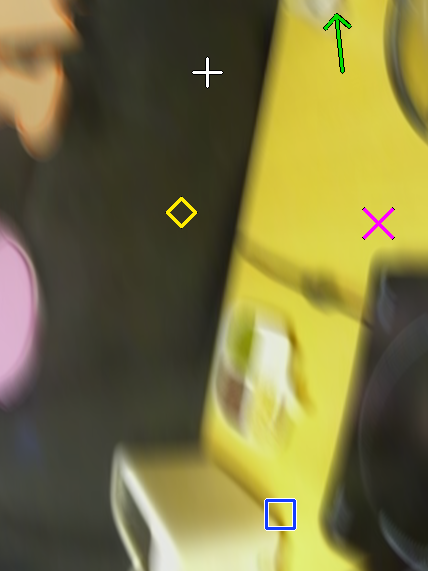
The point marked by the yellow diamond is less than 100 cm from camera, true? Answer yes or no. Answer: yes
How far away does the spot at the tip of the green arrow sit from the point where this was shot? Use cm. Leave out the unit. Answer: 46.7
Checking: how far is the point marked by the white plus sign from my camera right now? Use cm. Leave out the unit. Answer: 57.2
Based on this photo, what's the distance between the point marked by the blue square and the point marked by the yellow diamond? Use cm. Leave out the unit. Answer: 43.5
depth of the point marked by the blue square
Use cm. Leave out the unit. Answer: 48.6
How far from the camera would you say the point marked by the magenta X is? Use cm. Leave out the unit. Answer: 40.1
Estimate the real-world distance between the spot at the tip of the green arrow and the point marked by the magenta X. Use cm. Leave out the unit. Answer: 30.3
